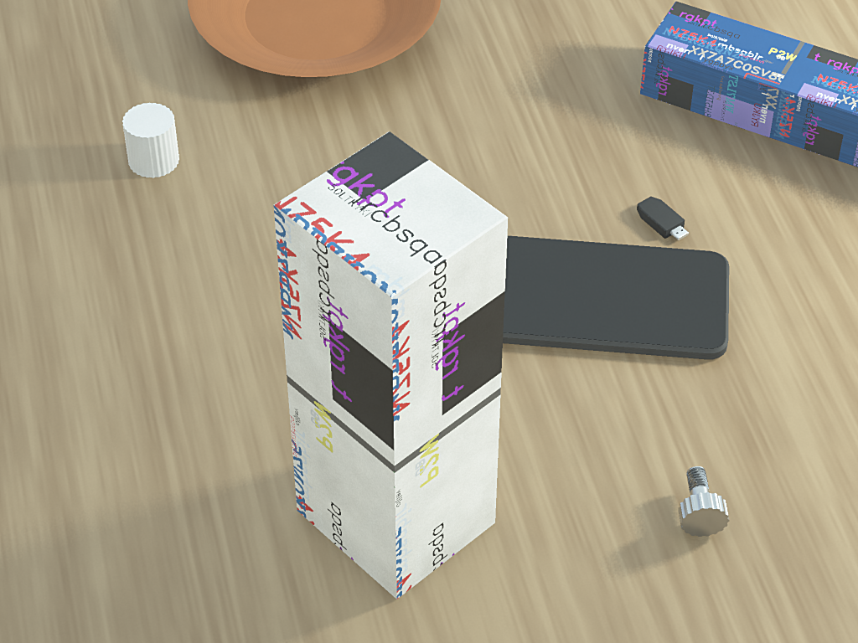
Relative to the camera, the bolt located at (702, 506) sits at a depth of 1008 mm.
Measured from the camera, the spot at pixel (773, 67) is 1202 mm away.
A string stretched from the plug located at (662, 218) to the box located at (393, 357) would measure 339 mm.
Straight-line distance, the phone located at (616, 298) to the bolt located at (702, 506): 157 mm.
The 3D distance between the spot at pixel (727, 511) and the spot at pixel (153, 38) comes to 492 mm.
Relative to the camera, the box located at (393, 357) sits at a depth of 867 mm.
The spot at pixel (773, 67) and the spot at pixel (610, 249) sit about 157 mm from each other.
